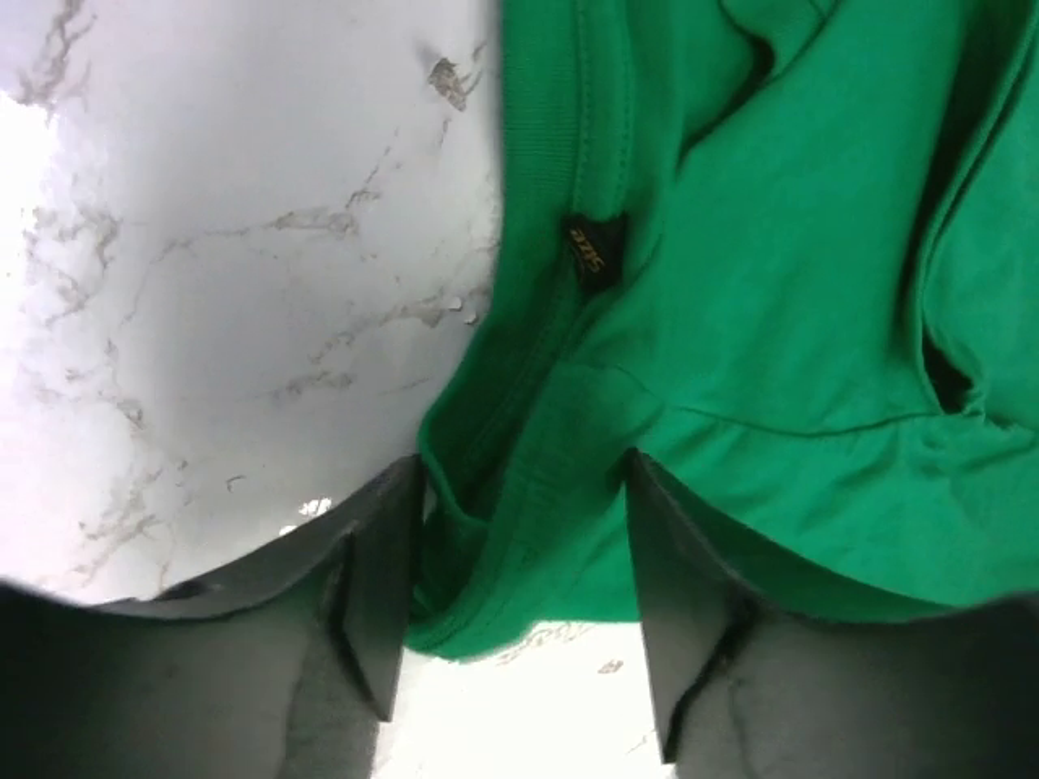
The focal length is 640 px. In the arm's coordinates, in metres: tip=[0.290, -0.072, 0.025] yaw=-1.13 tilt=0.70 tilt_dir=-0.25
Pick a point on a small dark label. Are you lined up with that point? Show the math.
Small dark label: pixel (596, 242)
Going straight down, the gripper lands at: (520, 472)
Offset right in the picture ≈ 0.021 m
Offset up in the picture ≈ 0.051 m
Picture right, in the arm's axes = (cos(yaw), sin(yaw)) = (cos(-1.13), sin(-1.13)) = (0.427, -0.904)
Picture up, in the arm's axes = (-sin(yaw), cos(yaw)) = (0.904, 0.427)
Move = offset right × picture right + offset up × picture up = 0.021 × (0.427, -0.904) + 0.051 × (0.904, 0.427) = (0.055, 0.003) m
Goal = tip + move = (0.290, -0.072) + (0.055, 0.003) = (0.345, -0.069) m
Length of the move = √(0.055² + 0.003²) = 0.055 m
Lined up (within 0.02 m)? 0.055 ≥ 0.02, so no
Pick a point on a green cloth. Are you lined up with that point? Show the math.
Green cloth: pixel (814, 341)
Going straight down, the gripper lands at: (520, 472)
Offset right in the picture ≈ 0.104 m
Offset up in the picture ≈ 0.016 m
Picture right, in the arm's axes = (cos(yaw), sin(yaw)) = (cos(-1.13), sin(-1.13)) = (0.427, -0.904)
Picture up, in the arm's axes = (-sin(yaw), cos(yaw)) = (0.904, 0.427)
Move = offset right × picture right + offset up × picture up = 0.104 × (0.427, -0.904) + 0.016 × (0.904, 0.427) = (0.059, -0.087) m
Goal = tip + move = (0.290, -0.072) + (0.059, -0.087) = (0.349, -0.159) m
Length of the move = √(0.059² + (-0.087)²) = 0.105 m
Lined up (within 0.02 m)? 0.105 ≥ 0.02, so no
